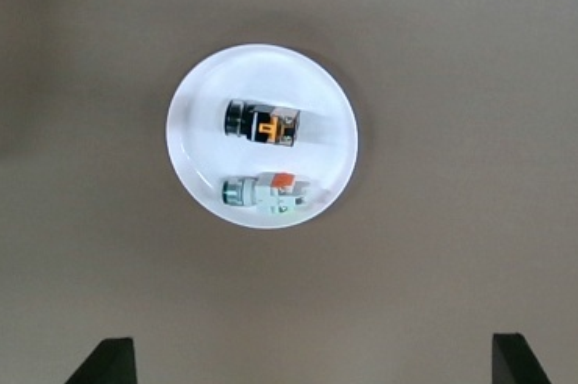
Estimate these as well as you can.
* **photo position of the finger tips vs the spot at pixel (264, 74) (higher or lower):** lower
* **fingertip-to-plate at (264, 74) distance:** 16.8 in
